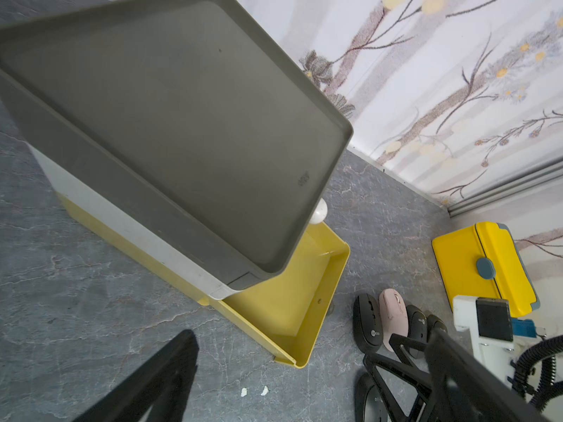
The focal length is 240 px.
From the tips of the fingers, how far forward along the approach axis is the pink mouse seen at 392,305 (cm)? 28 centimetres.
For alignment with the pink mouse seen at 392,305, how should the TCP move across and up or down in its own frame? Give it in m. 0.17 metres to the right and 0.29 metres down.
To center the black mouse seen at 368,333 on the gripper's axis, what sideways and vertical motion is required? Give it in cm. 11 centimetres to the right and 29 centimetres down.
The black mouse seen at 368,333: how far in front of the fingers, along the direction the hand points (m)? 0.22 metres.
